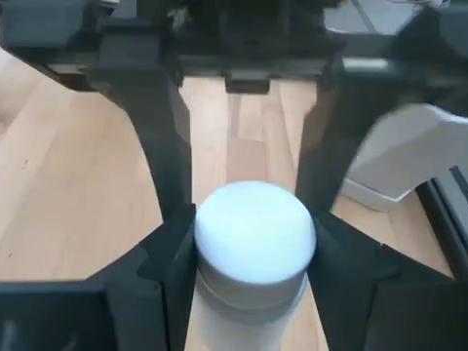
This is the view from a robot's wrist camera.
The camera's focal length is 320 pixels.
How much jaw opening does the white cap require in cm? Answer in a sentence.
To fit around the white cap, the fingers should spread 3.4 cm.
